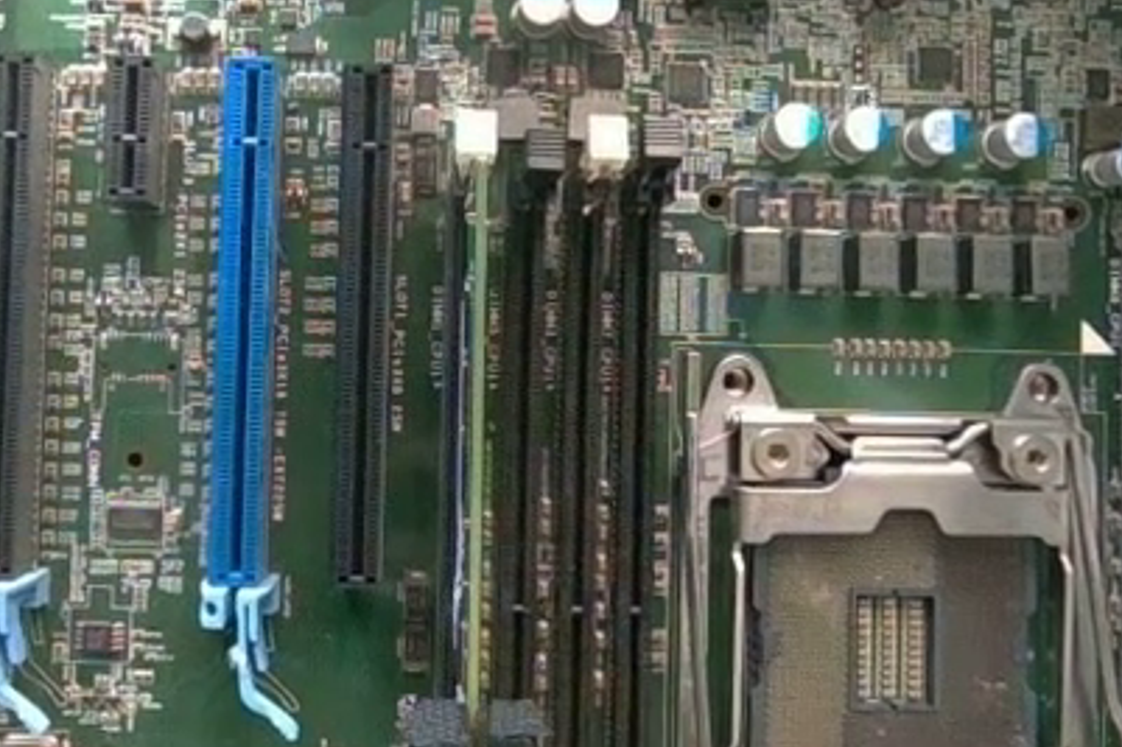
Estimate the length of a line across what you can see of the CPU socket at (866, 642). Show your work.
Real span ≈ 7.8 cm
Edge pixels: (679, 636), (1112, 650)
Span in pixels = sqrt((1112 - 679)^2 + (650 - 636)^2) = 433 px
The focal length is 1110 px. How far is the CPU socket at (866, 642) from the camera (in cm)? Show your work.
Distance = focal length * real span / span in pixels = 1110 * 7.8 / 433 = 20.0 cm
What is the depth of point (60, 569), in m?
0.20
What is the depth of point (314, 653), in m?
0.20
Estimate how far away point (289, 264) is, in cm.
20.0
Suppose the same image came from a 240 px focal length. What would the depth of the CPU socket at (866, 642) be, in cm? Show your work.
Distance = focal length * real span / span in pixels = 240 * 7.8 / 433 = 4.3 cm
